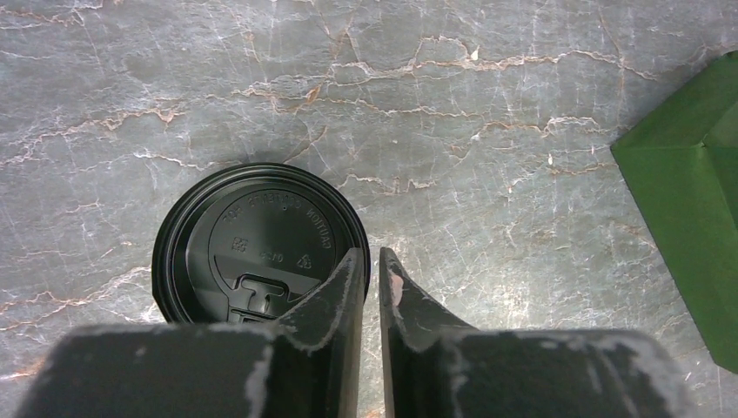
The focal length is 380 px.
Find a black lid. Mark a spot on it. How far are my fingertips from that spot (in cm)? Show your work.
Where the fingertips would meet: pixel (370, 257), depth: about 14.9 cm
Black lid: pixel (259, 231), depth: about 17.2 cm
Ahead = object depth - fingertip depth = 17.2 - 14.9 = 2.3 cm
Right of the fingertips: about -5.1 cm
Down from the fingertips: about -0.9 cm
Straight-line distance = sqrt(ahead^2 + right^2 + down^2) = sqrt(2.3^2 + (-5.1)^2 + (-0.9)^2) = 5.7 cm
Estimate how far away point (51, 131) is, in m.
0.165
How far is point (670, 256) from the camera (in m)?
0.258
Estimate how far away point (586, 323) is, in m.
0.256
